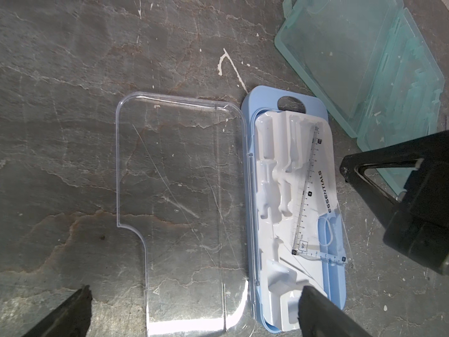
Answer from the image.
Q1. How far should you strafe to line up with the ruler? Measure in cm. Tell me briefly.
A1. 10.0 centimeters right, approximately.

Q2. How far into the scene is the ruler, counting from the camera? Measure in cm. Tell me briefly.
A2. Close to 19.4 centimeters.

